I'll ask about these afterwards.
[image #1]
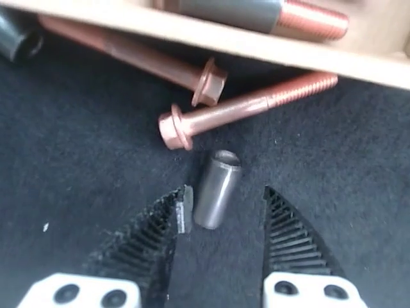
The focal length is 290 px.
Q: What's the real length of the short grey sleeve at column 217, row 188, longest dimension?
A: ~4.3 cm.
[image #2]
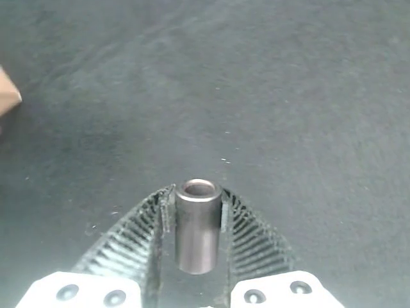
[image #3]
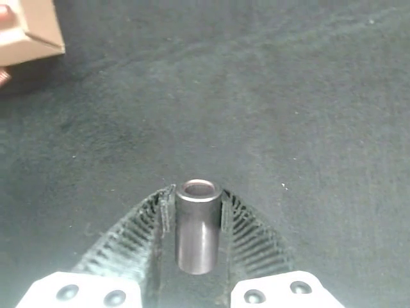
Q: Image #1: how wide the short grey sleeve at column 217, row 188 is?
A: ~1.8 cm.
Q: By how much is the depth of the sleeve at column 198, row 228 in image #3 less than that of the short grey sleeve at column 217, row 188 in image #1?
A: 2.6 cm.
